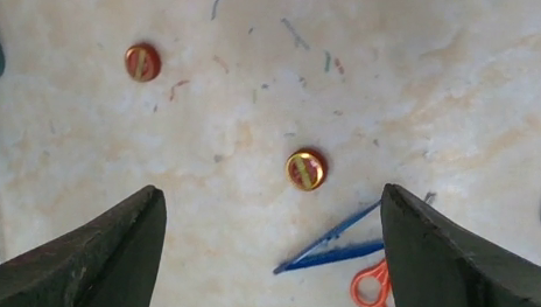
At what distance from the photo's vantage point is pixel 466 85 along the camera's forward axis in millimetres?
262

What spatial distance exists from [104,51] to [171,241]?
0.486 ft

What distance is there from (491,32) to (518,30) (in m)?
0.012

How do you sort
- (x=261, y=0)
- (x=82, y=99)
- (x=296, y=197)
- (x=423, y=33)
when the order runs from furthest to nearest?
(x=82, y=99)
(x=296, y=197)
(x=261, y=0)
(x=423, y=33)

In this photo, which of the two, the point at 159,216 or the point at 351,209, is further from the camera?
the point at 351,209

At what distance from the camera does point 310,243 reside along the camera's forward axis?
1.100 ft

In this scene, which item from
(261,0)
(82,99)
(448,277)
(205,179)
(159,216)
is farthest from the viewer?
(82,99)

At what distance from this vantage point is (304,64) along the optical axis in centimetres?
29.8

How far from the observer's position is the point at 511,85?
252 mm

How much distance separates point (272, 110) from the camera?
0.316 meters

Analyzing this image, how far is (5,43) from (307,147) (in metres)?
0.264

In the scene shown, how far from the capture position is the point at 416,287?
0.370 feet

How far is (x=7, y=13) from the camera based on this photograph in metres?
0.390

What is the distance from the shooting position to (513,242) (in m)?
0.277

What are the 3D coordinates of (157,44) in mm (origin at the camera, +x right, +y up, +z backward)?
(-76, 73, -339)

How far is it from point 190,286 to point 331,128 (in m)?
0.179

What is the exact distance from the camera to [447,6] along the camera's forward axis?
0.253m

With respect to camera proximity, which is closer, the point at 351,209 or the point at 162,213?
the point at 162,213

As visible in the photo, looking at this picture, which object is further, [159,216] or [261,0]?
[261,0]

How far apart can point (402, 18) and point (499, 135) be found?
3.19 inches

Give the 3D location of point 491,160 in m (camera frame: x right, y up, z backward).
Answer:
(0.119, -0.004, -0.268)

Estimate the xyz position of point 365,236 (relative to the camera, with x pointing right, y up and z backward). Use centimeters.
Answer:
(5.9, -5.1, -31.6)

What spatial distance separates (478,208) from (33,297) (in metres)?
0.255
